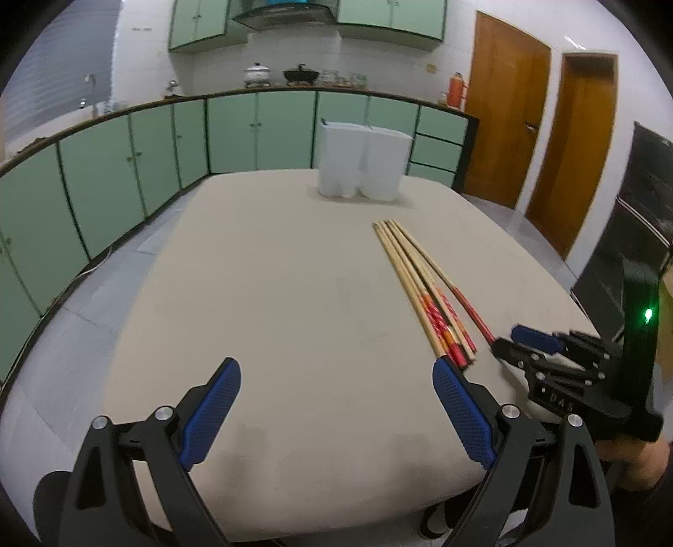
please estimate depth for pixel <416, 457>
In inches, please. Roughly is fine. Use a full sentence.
The distance between the lens and pixel <416, 457> is 5in.
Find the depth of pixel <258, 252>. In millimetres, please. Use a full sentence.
In camera coordinates, pixel <258, 252> has a depth of 277mm.
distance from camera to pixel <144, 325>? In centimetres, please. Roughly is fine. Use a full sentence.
The z-distance from the camera to pixel <144, 325> is 18cm.
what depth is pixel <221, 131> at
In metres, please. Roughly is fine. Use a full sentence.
Relative to the camera, pixel <221, 131> sits at a depth of 1.68m.
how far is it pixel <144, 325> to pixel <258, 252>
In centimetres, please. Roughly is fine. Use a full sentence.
Measured point to point, pixel <144, 325> and pixel <258, 252> are 15cm apart.
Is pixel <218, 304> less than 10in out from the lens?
yes
